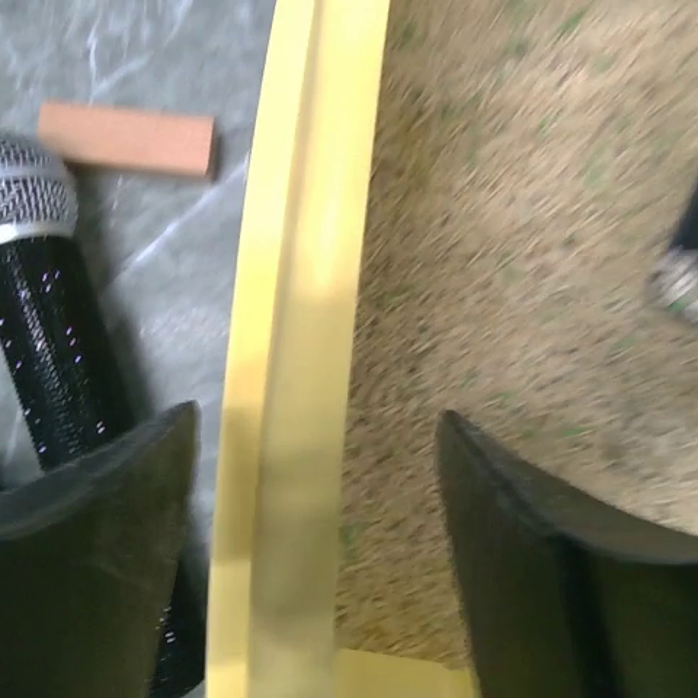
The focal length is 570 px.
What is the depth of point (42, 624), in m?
0.07
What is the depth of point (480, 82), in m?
0.25
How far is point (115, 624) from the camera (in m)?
0.10
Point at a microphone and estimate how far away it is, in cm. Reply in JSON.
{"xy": [7, 195], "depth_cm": 20.8}
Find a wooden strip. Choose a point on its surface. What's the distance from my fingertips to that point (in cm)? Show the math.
Where the fingertips would meet: pixel (316, 420), depth ≈ 14.9 cm
Wooden strip: pixel (106, 137), depth ≈ 24.3 cm
Forward = object depth - fingertip depth = 24.3 - 14.9 = 9.4 cm
Right of the fingertips ≈ -9.4 cm
Down from the fingertips ≈ -11.0 cm
Distance = √(forward² + right² + down²) = √(9.4² + (-9.4)² + (-11.0)²) = 17.3 cm
